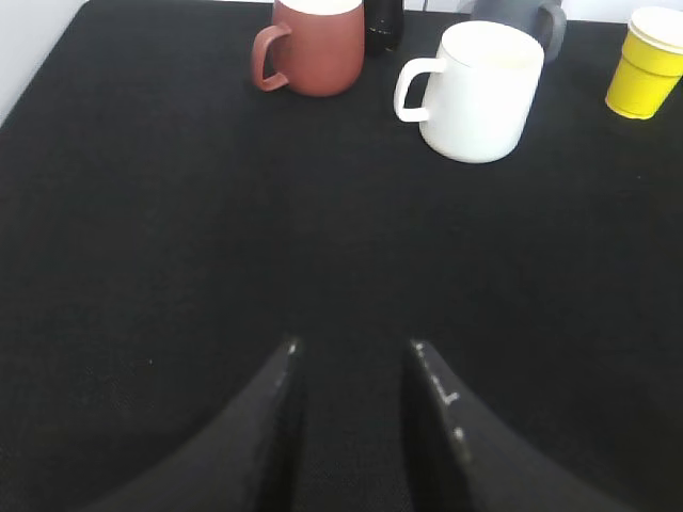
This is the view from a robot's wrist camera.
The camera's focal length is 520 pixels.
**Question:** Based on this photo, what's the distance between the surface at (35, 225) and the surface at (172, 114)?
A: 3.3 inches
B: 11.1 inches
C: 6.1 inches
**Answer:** C

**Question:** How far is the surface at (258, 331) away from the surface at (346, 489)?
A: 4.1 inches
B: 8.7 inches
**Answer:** A

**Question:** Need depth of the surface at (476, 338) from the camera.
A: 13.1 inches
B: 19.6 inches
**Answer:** A

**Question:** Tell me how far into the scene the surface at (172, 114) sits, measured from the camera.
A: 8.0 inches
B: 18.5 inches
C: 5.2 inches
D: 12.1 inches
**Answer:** B

